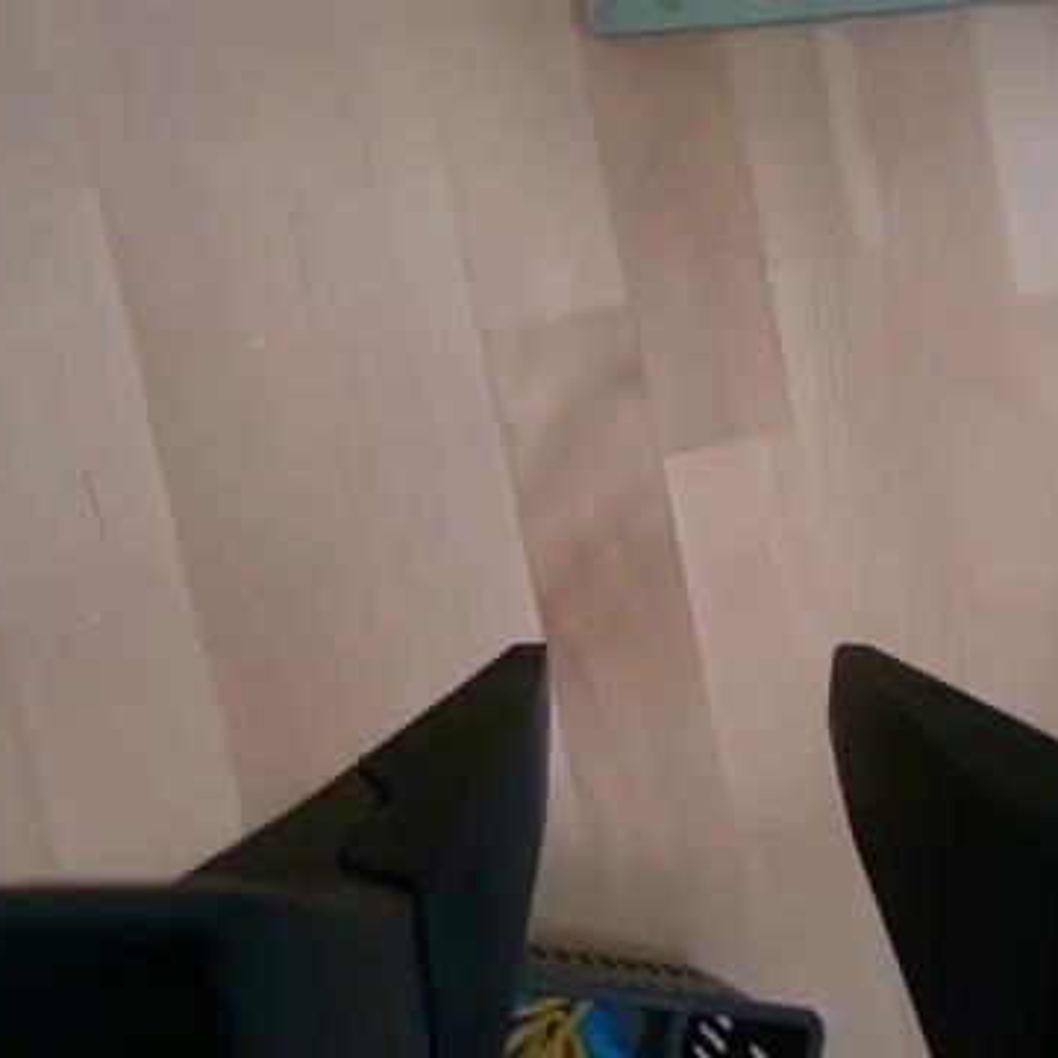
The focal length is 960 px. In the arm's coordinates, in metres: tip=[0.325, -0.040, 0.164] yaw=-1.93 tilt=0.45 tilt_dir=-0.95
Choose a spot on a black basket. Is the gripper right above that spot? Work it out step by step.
Black basket: at (680, 1003)
Spot straight below the gripper: (491, 591)
Error right in the image ≈ 0.044 m
Error up in the image ≈ -0.105 m
Image right, in the arm's axes = (cos(yaw), sin(yaw)) = (cos(-1.93), sin(-1.93)) = (-0.352, -0.936)
Image up, in the arm's axes = (-sin(yaw), cos(yaw)) = (0.936, -0.352)
Move = error right × image right + error up × image up = 0.044 × (-0.352, -0.936) + (-0.105) × (0.936, -0.352) = (-0.114, -0.004) m
Goal = tip + move = (0.325, -0.040) + (-0.114, -0.004) = (0.211, -0.044) m
Length of the move = √((-0.114)² + (-0.004)²) = 0.114 m
Lined up (within 0.02 m)? 0.114 ≥ 0.02, so no
